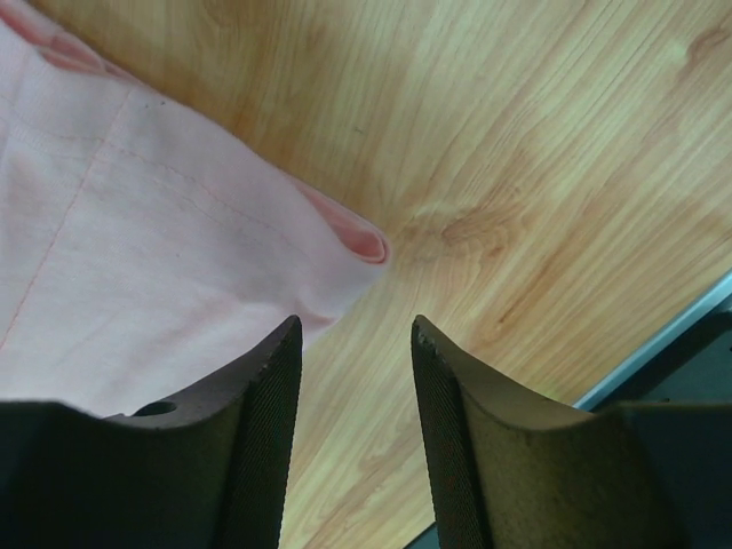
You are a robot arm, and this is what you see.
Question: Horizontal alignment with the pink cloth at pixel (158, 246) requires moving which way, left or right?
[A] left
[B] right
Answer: [A]

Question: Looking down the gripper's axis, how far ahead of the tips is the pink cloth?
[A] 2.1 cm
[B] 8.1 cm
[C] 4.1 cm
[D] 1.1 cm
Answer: [D]

